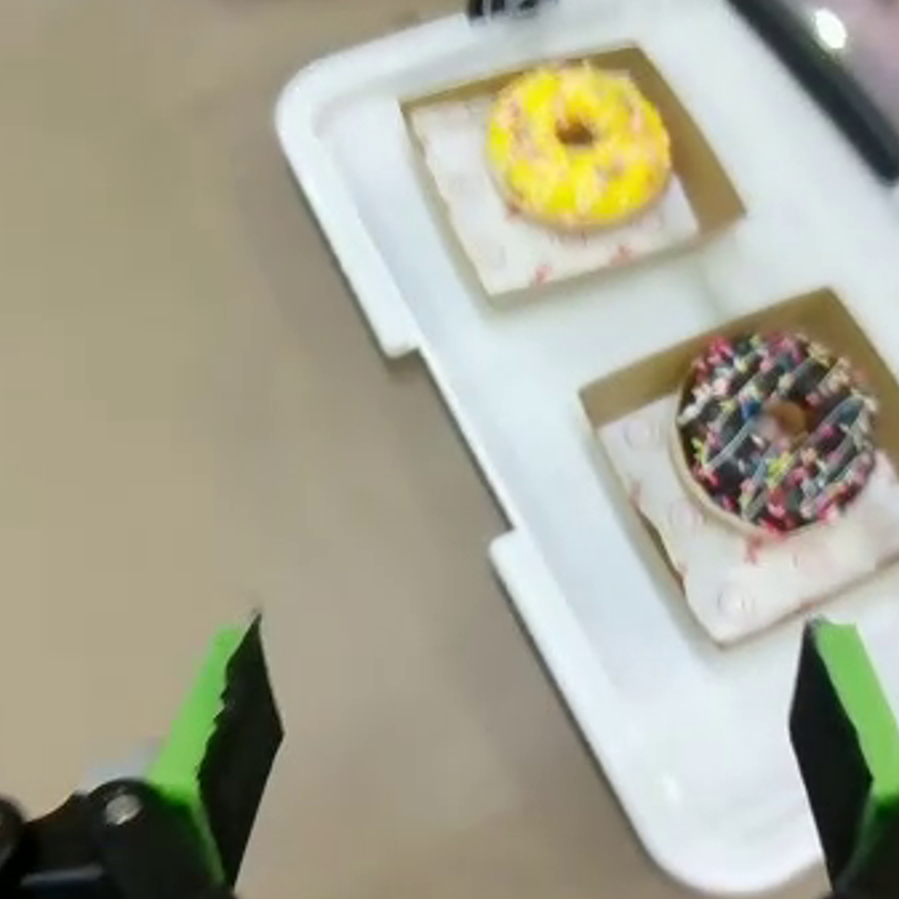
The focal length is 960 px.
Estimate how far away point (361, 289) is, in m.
0.448
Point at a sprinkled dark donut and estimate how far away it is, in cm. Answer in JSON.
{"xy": [774, 412], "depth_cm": 41.3}
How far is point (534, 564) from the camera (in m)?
0.396
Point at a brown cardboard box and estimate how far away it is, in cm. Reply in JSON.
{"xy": [710, 196], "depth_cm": 48.4}
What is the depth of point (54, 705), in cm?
37.9
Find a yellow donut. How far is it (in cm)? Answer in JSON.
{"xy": [580, 150], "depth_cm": 47.8}
